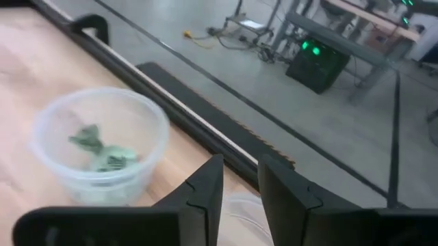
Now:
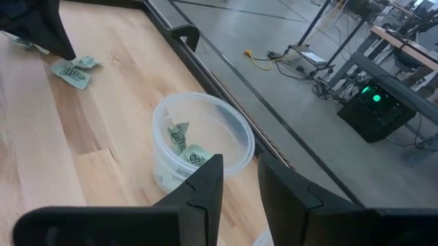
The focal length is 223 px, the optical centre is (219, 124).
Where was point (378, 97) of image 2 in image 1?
[316, 49]
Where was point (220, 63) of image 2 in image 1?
[160, 50]
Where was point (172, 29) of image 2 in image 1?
[70, 22]
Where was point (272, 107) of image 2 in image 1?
[223, 83]
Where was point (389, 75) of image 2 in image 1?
[322, 27]
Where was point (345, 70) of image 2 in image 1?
[284, 31]
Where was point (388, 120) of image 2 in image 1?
[330, 69]
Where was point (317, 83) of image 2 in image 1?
[261, 48]
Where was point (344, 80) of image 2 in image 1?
[285, 40]
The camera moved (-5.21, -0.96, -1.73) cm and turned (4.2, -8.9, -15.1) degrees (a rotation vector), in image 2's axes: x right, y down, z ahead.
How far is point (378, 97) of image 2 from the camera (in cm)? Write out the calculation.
Same point in image 1: (316, 49)
Lens distortion: small
With the camera's turn undone = (316, 49) rotated by (-4.2, 8.9, 15.1) degrees = (374, 95)
Disparity in x = 374 - 378 = -4 px, too small to triangulate
Depth by eye: about 213.2 cm
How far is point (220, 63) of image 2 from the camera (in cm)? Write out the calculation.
Same point in image 1: (160, 50)
Lens distortion: small
With the camera's turn undone = (160, 50) rotated by (-4.2, 8.9, 15.1) degrees = (214, 61)
Disparity in x = 214 - 220 = -6 px, too small to triangulate
Depth by eye: about 229.2 cm
